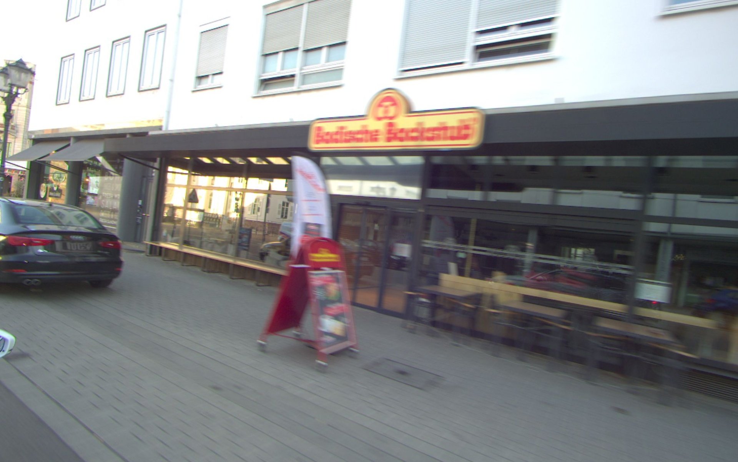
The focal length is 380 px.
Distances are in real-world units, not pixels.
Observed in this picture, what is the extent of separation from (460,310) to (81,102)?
55.6ft

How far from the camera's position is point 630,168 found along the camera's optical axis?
258 inches

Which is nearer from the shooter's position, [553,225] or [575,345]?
[553,225]

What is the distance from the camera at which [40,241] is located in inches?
217

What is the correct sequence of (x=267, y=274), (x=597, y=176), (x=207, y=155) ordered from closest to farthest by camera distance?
(x=597, y=176), (x=207, y=155), (x=267, y=274)

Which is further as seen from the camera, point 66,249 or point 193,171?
point 193,171

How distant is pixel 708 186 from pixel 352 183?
6838mm

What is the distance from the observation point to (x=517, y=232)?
10102 millimetres

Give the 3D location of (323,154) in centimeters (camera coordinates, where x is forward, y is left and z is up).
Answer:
(651, 80, 142)

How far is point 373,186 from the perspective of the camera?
25.4 feet

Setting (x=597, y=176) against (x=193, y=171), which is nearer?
(x=597, y=176)

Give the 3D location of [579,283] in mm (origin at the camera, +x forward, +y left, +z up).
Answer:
(5810, -3190, -628)

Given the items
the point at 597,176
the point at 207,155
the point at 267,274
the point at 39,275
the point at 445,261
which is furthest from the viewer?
the point at 267,274

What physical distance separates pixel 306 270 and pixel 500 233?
5942 mm

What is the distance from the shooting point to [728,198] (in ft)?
25.2

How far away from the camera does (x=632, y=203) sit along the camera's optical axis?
983 cm

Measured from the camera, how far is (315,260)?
439 centimetres

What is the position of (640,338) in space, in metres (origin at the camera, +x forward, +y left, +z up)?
(4.57, -3.25, -1.13)

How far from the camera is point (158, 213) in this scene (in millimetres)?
11887

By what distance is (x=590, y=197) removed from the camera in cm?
982

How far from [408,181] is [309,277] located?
3340 millimetres

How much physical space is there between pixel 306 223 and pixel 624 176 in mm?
6088

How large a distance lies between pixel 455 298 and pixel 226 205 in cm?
1067
